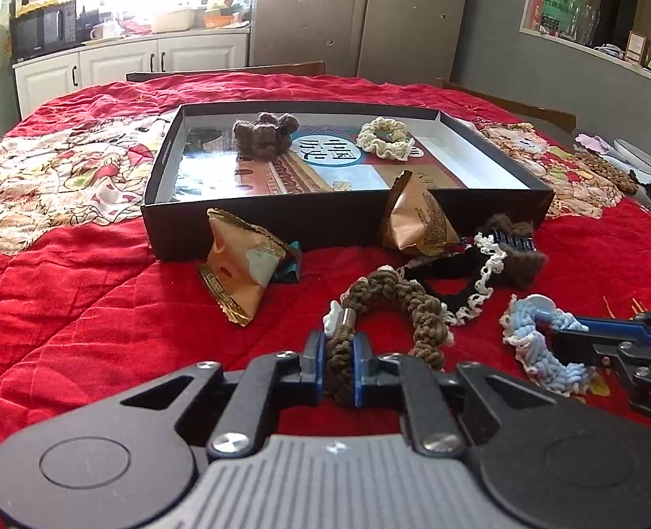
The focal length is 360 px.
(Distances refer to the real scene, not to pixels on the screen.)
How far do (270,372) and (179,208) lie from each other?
135 millimetres

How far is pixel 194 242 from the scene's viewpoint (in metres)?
0.207

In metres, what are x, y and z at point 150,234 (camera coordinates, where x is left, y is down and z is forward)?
(0.104, -0.017, 0.196)

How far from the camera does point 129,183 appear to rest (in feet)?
0.916

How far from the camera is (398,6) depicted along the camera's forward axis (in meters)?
1.192

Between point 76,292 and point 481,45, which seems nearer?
point 76,292

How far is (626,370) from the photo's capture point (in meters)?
0.118

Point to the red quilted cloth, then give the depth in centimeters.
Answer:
(76, 312), 17.0 centimeters

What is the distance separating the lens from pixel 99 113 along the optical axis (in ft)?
1.377

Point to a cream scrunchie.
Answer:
(386, 137)

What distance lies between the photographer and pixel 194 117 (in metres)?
0.348

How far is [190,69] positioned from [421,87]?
1341 millimetres

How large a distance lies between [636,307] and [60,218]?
47.5 cm

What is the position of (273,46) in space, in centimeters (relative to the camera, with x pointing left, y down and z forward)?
(21.5, -86.0, 122.9)

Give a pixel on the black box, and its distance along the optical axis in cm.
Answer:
(342,225), 22.7 cm

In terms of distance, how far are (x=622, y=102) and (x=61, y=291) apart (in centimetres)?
125.0

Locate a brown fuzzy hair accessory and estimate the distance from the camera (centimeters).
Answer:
[264,136], 30.2 centimeters

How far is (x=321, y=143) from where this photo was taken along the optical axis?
1.176ft

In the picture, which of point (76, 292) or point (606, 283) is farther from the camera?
point (606, 283)

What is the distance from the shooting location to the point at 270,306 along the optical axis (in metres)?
0.193

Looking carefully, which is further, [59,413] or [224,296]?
[224,296]

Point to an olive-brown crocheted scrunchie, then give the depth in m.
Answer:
(390, 305), 0.183 m
